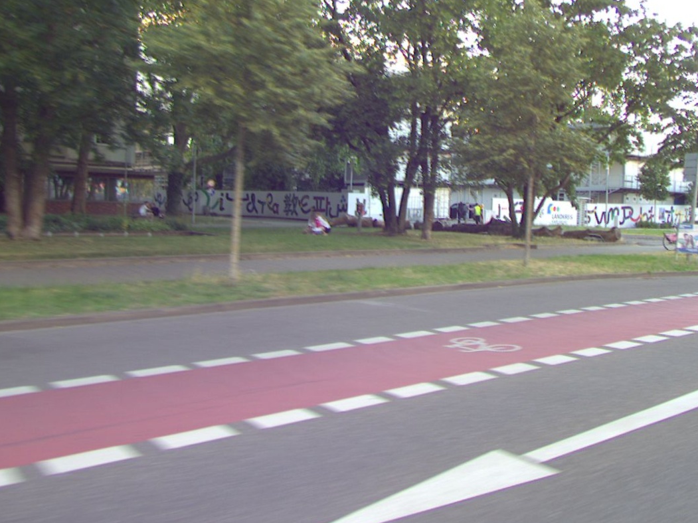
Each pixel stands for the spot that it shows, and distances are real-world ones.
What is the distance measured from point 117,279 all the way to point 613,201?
168 feet

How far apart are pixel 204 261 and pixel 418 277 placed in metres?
5.21

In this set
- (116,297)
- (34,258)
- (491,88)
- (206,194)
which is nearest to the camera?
(116,297)

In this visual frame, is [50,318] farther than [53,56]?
No

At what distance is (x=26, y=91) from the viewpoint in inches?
648

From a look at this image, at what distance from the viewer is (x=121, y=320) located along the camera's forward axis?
358 inches

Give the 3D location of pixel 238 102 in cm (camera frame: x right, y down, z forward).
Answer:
(-193, -266, 1129)

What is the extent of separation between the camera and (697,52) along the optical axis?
23.5m

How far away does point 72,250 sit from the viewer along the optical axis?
1527 centimetres

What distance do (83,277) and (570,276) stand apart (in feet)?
36.0

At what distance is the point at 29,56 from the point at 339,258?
8.72 meters

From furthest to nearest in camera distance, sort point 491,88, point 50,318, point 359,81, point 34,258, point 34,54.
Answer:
point 359,81 > point 491,88 > point 34,258 > point 34,54 > point 50,318

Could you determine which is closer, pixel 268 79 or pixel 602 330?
pixel 602 330

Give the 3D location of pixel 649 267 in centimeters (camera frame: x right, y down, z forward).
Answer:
(811, 15, 1796)

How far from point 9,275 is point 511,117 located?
12531mm

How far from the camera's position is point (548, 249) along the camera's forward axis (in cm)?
2357

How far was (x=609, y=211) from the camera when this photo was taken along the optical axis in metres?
55.7

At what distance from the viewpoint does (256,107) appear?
1371 cm

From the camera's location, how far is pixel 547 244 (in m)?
25.2

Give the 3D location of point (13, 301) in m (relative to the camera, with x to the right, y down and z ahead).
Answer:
(-4.72, 0.54, 9.27)

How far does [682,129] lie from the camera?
23.5 meters

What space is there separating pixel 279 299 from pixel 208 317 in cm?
165

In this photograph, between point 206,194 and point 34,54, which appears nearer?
point 34,54
